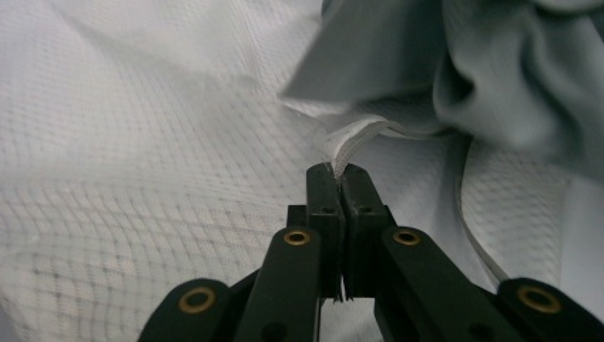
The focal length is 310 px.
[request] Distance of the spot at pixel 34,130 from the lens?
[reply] 0.179 m
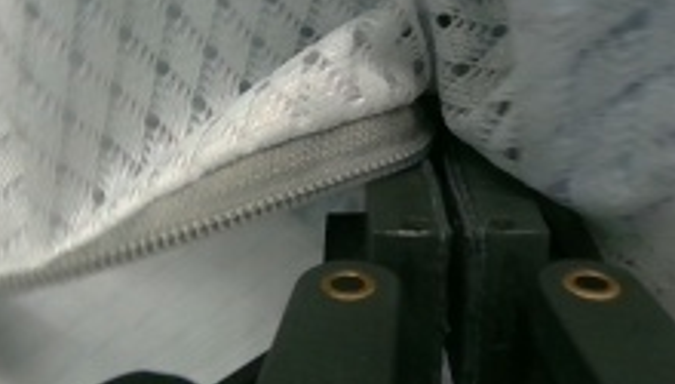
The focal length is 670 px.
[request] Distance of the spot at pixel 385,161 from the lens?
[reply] 0.090 m
